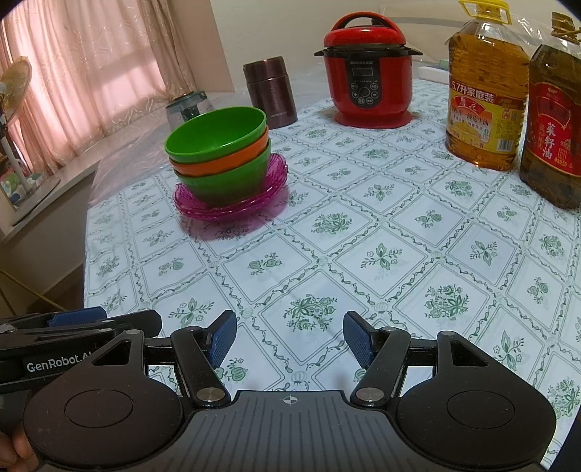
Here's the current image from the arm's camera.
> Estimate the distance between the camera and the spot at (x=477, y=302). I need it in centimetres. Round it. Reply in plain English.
Roughly 22 cm from the viewpoint.
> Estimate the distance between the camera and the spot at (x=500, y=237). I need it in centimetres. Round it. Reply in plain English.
Roughly 27 cm from the viewpoint.
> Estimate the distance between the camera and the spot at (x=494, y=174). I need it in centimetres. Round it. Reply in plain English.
Roughly 38 cm from the viewpoint.
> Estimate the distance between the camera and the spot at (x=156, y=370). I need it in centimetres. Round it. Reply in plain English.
Roughly 21 cm from the viewpoint.
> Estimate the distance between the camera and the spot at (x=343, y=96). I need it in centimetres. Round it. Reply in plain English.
Roughly 55 cm from the viewpoint.
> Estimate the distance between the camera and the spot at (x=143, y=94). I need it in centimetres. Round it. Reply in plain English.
Roughly 151 cm from the viewpoint.
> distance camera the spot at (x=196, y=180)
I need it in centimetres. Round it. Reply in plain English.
Approximately 33 cm.
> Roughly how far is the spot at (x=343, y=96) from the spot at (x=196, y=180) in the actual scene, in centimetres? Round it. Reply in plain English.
Around 42 cm, point to point.
